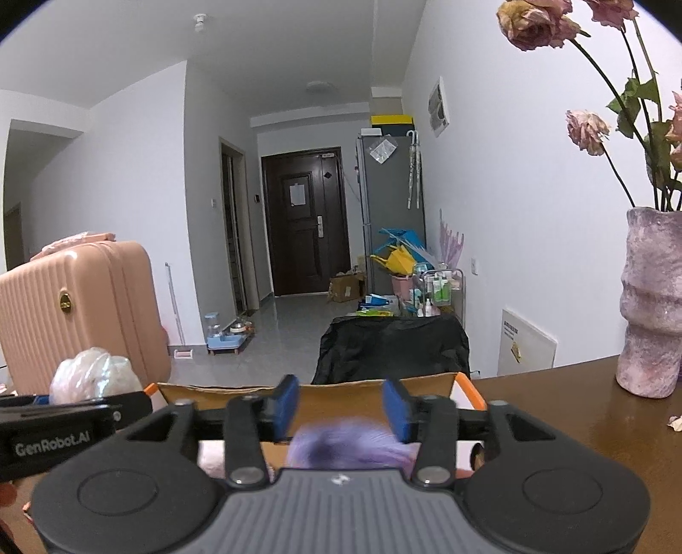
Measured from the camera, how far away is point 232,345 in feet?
8.53

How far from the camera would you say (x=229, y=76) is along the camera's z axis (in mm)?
2461

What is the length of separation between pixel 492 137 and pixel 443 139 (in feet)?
2.47

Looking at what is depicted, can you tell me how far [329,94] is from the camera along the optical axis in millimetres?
3348

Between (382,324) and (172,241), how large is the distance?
209.1 cm

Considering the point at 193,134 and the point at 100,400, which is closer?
the point at 100,400

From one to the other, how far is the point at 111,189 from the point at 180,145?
84.0cm

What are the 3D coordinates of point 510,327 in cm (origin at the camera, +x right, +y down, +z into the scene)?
(67.9, 7.9, 114.8)

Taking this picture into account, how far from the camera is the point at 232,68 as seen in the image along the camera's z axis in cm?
232.8

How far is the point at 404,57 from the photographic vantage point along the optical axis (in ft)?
7.21

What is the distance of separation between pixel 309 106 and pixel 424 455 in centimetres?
456.2

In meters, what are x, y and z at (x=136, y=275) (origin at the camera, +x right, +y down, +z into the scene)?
(-0.263, -0.040, 0.343)

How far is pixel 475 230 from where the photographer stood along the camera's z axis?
1505 mm

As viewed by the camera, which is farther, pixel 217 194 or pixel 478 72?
pixel 217 194

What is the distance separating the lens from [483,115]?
3.682 ft

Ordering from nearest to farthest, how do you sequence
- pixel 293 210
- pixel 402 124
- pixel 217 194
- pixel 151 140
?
pixel 151 140
pixel 402 124
pixel 217 194
pixel 293 210

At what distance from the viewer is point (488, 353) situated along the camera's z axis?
4.695 feet
